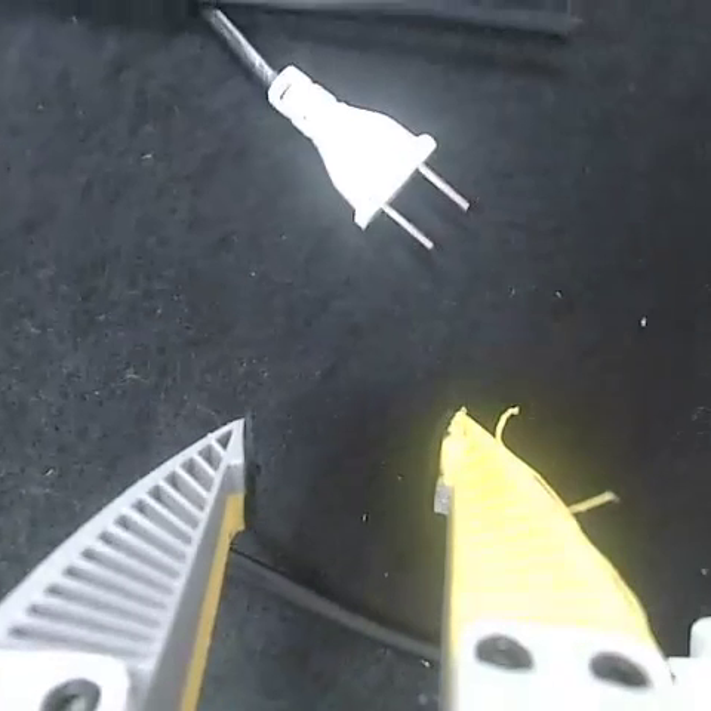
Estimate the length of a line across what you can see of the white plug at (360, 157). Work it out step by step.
Physical size ≈ 2.3 cm
Opposite edges: (330, 179), (402, 127)
Size in the image = √((402 - 330)² + (179 - 127)²) = 89 px
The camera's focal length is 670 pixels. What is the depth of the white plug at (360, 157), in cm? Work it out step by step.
Distance = focal length × physical size / size in the image = 670 × 2.3 / 89 = 17.3 cm
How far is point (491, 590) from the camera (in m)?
0.086
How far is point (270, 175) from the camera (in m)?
0.171
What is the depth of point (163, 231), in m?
0.169
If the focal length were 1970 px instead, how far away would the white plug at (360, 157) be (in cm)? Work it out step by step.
Distance = focal length × physical size / size in the image = 1970 × 2.3 / 89 = 50.9 cm
